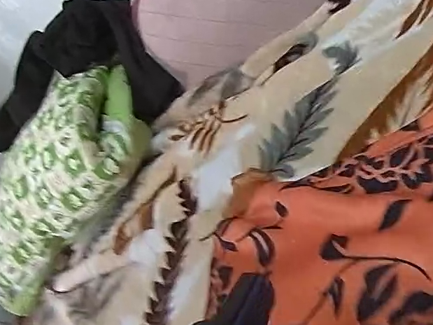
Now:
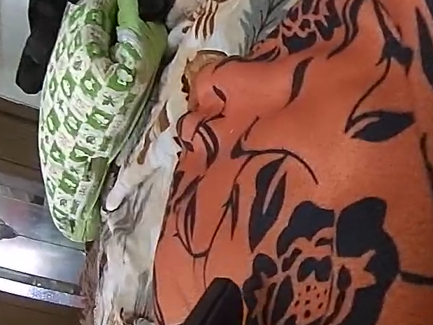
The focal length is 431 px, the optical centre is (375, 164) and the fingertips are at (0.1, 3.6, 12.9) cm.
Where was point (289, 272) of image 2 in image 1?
out of view
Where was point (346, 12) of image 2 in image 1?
out of view
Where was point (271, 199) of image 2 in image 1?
[383, 290]
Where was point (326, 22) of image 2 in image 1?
[415, 176]
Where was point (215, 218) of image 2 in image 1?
[309, 302]
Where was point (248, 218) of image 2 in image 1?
[357, 303]
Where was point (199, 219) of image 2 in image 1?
[279, 303]
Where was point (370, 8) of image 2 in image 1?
out of view
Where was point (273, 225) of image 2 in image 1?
[384, 308]
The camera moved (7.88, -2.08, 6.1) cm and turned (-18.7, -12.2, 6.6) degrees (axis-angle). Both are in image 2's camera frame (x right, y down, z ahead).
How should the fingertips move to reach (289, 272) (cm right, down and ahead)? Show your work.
Same point in image 1: out of view, so can't triangulate
Depth by eye ≈ 10.6 cm
Right of the camera ≈ -2.2 cm
Down from the camera ≈ 2.8 cm
Offset = (right, down, depth) - fingertips = (-2.2, 2.8, 10.6) - (0.1, 3.6, 12.9) = (-2.3, -0.8, -2.3) cm
Between the fingers? maybe
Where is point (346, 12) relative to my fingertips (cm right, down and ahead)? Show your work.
Same point in image 1: out of view, so can't triangulate
Depth by eye ≈ 12.3 cm
Right of the camera ≈ -0.9 cm
Down from the camera ≈ -4.6 cm
Offset = (right, down, depth) - fingertips = (-0.9, -4.6, 12.3) - (0.1, 3.6, 12.9) = (-1.0, -8.2, -0.6) cm
Between the fingers? no
